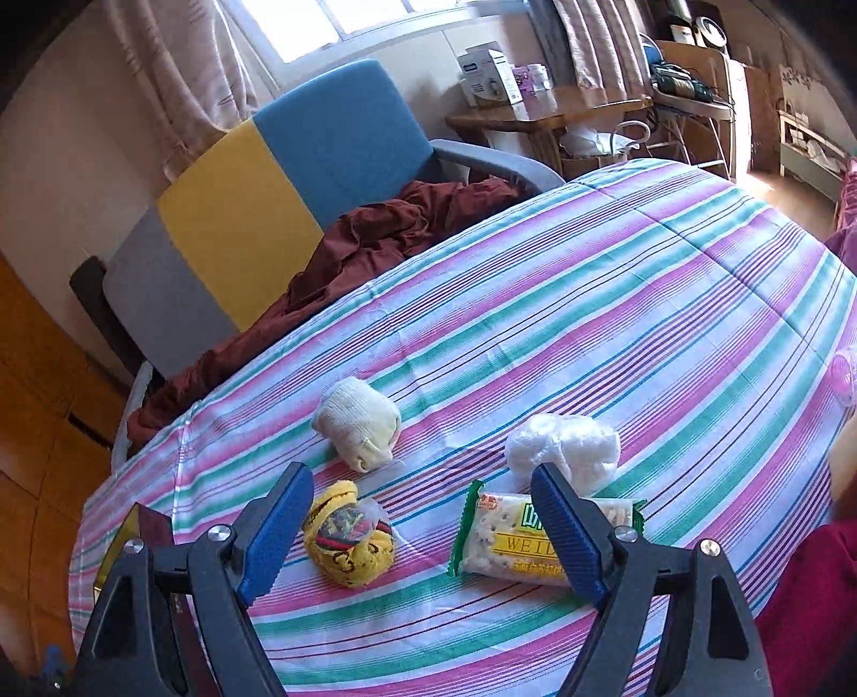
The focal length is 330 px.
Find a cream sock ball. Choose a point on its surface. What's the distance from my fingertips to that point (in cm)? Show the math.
Where the fingertips would meet: pixel (424, 464), depth: about 12.9 cm
Cream sock ball: pixel (359, 424), depth: about 22.9 cm
Ahead = object depth - fingertip depth = 22.9 - 12.9 = 10.0 cm
Right of the fingertips: about -4.5 cm
Down from the fingertips: about -0.1 cm
Distance = sqrt(ahead^2 + right^2 + down^2) = sqrt(10.0^2 + (-4.5)^2 + (-0.1)^2) = 11.0 cm
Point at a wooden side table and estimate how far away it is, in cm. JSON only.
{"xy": [547, 116], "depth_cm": 57.4}
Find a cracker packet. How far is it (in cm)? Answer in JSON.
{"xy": [515, 542], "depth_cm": 16.0}
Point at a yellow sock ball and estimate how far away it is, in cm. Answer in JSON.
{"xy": [351, 536], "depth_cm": 17.2}
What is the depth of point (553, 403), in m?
0.222
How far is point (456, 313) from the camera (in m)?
0.315
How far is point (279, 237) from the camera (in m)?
0.780
